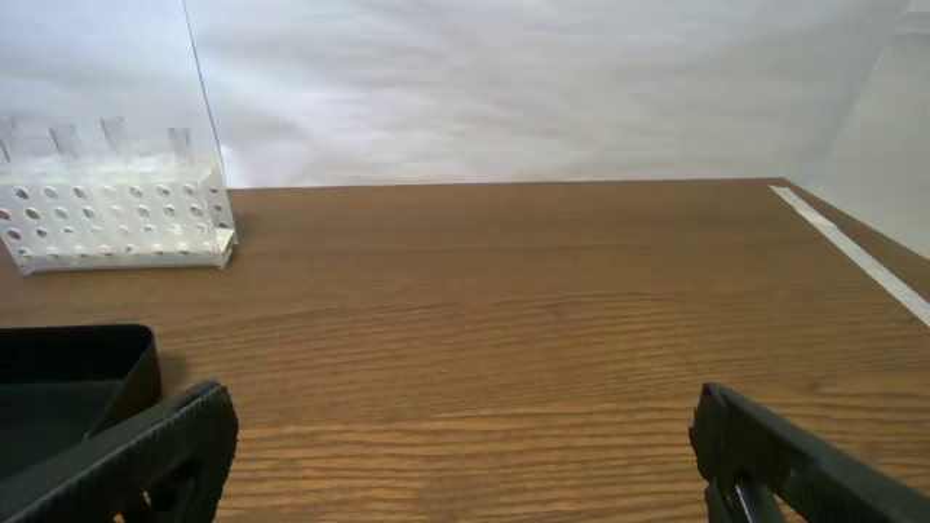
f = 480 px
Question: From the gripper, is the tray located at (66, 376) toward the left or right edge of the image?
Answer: Left.

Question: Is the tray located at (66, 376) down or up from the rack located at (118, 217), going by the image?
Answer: Down.

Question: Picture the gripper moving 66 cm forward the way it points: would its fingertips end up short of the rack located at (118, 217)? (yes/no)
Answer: No.

